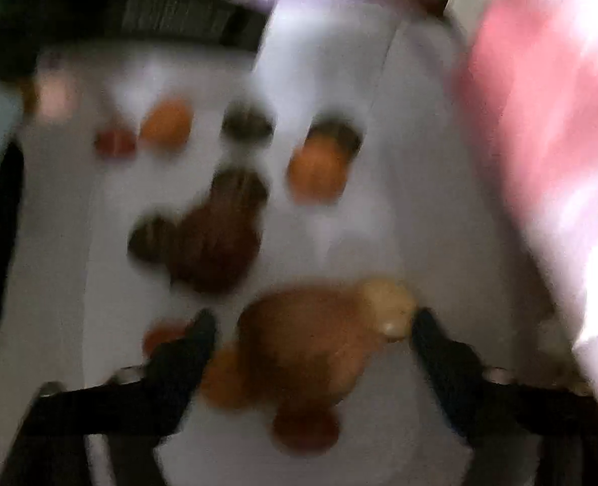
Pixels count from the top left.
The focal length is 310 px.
Operator: What's the depth to the spot at <205, 297>?
[A] 0.192m
[B] 0.130m
Robot: A
Operator: What's the camera depth reading for the spot at <533, 127>?
[A] 0.255m
[B] 0.040m
[C] 0.074m
[D] 0.137m
Robot: B
Operator: Depth to the spot at <106, 358>, please.
[A] 0.042m
[B] 0.177m
[C] 0.086m
[D] 0.363m
Robot: B
Operator: how about the spot at <362, 148>, is it farther than 0.5m from the camera
[A] No
[B] Yes
Robot: A
Operator: Which of the spot at <280, 213> and the spot at <199, 405> is the camera farther from?
[A] the spot at <199, 405>
[B] the spot at <280, 213>
Robot: B
Operator: Straight-line distance, the spot at <362, 148> to the spot at <280, 213>?
[A] 0.084m
[B] 0.057m
Robot: A
Operator: Camera distance of the spot at <313, 454>?
[A] 0.237m
[B] 0.349m
[C] 0.161m
Robot: C
